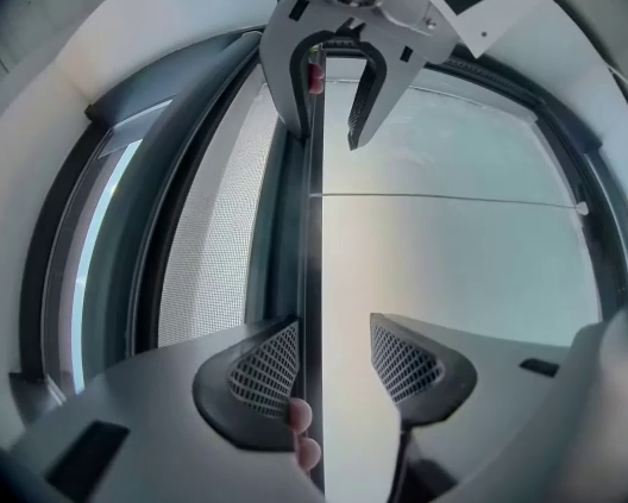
**Question:** Can you tell how far the spot at (469, 212) is from the camera?
**Answer:** 18.8 cm, roughly.

**Question:** Is the spot at (352, 299) nearer to the point the photo was taken from than the spot at (435, 88)? (yes/no)
**Answer:** Yes.

**Question:** depth of the spot at (263, 144)
**Answer:** It's about 24.2 cm away.

**Question:** the camera and the spot at (498, 241) more than 8 cm apart? (yes/no)
**Answer:** Yes.

**Question:** The spot at (472, 300) is how far from the camera?
**Answer:** It's roughly 16.7 cm from the lens.

**Question:** So how far away from us is the spot at (352, 171) in this picture?
**Answer:** 21.7 cm from the camera.

